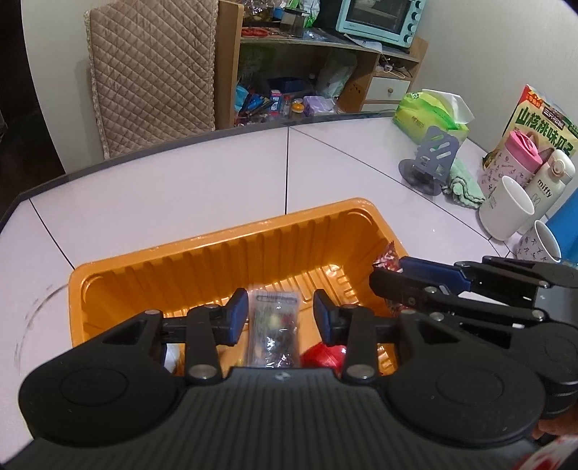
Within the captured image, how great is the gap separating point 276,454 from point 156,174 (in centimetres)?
35.3

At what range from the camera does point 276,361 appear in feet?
0.62

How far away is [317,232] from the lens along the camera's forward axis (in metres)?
0.24

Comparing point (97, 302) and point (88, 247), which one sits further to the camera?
point (88, 247)

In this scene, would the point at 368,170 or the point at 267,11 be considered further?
the point at 267,11

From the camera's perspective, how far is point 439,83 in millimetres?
951

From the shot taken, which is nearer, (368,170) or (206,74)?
(368,170)

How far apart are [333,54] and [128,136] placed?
3.073ft

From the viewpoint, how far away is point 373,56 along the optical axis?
0.88m

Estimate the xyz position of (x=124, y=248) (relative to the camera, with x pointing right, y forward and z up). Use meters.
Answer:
(-0.171, 0.254, -0.021)

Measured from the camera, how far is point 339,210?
0.24 meters

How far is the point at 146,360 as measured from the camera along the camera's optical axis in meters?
0.06

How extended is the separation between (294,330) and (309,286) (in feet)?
0.20

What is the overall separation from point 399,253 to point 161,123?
927mm

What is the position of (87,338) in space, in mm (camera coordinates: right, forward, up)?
(-136, 139, -76)

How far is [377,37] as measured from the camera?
0.88 metres

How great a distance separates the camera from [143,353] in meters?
0.06

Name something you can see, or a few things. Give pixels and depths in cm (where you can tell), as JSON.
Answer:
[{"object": "snack bag", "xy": [542, 115]}, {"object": "green tissue pack", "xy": [429, 112], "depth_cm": 44.2}, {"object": "grey phone stand", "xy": [433, 159], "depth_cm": 36.0}, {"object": "clear snack packet", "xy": [274, 325]}, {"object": "orange plastic tray", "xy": [225, 234], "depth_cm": 20.4}, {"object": "green cloth", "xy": [466, 184], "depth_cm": 37.6}]
